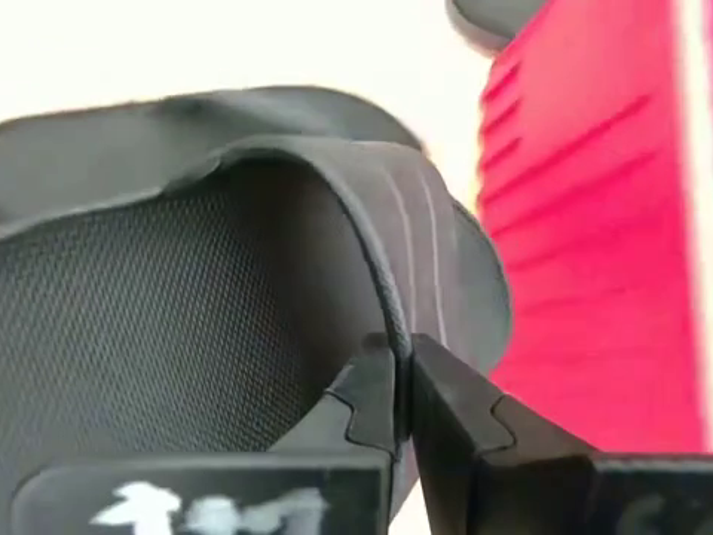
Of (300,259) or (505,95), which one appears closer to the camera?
(300,259)

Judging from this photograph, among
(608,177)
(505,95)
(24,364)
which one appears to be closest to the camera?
(24,364)

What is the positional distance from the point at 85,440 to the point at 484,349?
14.2 cm

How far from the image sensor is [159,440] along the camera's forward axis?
0.134 metres

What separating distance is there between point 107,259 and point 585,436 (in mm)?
223

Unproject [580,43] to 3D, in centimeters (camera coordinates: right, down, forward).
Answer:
(13.3, -13.3, 28.4)

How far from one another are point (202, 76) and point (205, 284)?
0.257 metres

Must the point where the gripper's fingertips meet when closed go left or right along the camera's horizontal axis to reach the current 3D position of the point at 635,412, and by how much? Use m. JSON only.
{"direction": "right", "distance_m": 0.110}

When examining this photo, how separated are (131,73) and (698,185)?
0.331 meters

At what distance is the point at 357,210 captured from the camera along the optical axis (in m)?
0.097

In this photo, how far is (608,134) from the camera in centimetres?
24.7

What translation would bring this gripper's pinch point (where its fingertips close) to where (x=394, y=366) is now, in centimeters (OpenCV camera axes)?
(-0.3, -0.2, -2.4)

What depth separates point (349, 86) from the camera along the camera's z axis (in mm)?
381

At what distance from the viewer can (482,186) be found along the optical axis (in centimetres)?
39.1

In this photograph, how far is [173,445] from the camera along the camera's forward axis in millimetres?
135

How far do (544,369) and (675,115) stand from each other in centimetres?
14.4

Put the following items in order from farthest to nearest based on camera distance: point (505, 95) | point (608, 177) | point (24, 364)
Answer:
point (505, 95)
point (608, 177)
point (24, 364)

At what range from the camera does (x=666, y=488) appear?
34mm

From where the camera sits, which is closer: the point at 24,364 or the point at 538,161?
the point at 24,364

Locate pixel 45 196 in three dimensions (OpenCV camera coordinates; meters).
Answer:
(-0.180, -0.041, 0.272)

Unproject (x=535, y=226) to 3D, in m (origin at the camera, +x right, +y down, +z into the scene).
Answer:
(0.112, -0.026, 0.302)

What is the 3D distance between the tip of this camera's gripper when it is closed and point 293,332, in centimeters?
4.8

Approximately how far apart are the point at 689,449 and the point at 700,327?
45 millimetres

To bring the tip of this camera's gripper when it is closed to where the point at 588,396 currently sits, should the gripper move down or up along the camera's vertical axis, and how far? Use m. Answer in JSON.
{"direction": "down", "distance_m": 0.044}

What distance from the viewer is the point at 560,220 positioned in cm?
27.8

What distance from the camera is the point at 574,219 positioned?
266 mm
